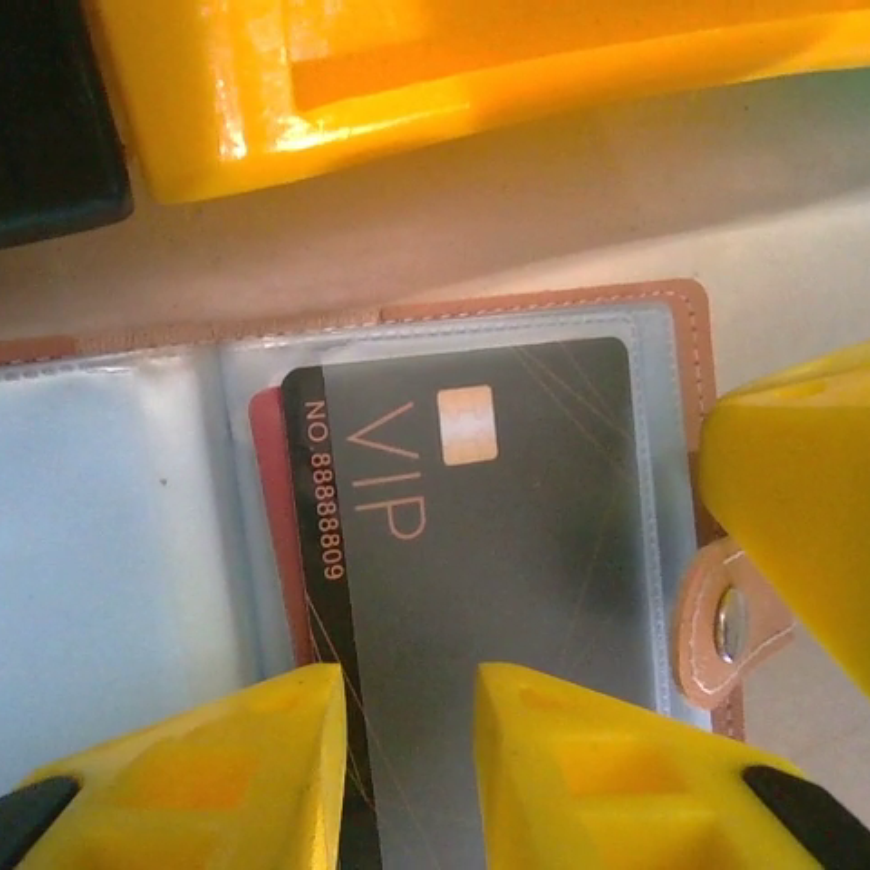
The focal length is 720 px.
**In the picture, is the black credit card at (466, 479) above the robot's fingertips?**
yes

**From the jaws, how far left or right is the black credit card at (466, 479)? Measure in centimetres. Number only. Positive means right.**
0.8

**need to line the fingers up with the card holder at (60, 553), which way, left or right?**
left

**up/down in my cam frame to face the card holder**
up

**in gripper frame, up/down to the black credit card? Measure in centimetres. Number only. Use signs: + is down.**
-2.0

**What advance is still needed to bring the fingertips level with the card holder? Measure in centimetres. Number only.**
0.6

